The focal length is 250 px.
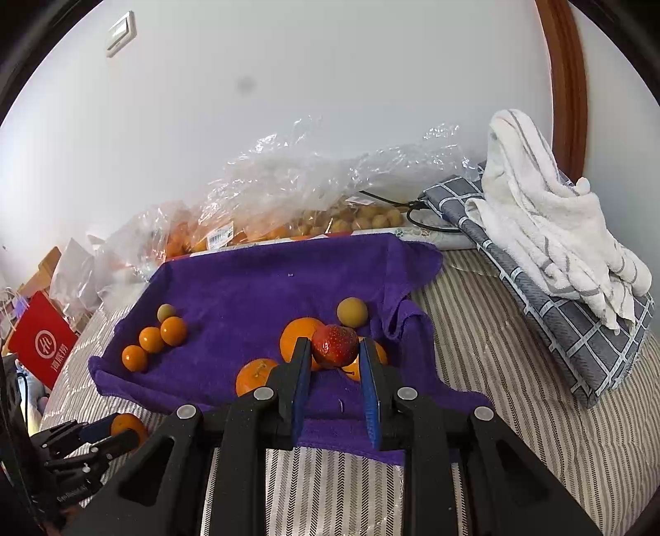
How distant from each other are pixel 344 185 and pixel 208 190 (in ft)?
0.855

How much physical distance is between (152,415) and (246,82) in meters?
0.457

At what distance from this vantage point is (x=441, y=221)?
0.300 meters

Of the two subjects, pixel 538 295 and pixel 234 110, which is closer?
pixel 538 295

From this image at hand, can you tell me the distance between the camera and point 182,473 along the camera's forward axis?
0.041 metres

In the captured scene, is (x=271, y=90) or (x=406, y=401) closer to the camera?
(x=406, y=401)

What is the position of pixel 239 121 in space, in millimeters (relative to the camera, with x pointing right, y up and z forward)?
(-154, 257, 332)

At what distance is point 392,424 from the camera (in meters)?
0.069

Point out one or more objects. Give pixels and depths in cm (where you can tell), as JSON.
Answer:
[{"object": "grey checked cloth", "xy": [577, 329]}, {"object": "red bag", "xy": [40, 341]}, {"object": "oranges", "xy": [291, 335]}, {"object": "red strawberry", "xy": [334, 346], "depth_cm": 10.9}, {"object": "white towel", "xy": [548, 222], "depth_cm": 16.7}]

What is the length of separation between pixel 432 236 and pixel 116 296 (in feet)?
1.813

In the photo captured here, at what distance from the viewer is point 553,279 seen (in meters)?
0.157

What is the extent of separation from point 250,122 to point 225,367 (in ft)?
1.175

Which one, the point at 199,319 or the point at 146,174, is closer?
the point at 199,319

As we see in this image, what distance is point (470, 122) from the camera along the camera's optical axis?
1.022ft

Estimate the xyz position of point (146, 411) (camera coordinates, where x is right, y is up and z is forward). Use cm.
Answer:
(-19.0, -13.2, 17.8)

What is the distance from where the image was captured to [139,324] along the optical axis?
25.2cm

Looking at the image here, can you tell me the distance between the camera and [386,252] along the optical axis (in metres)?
0.261

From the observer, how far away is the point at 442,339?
0.199m
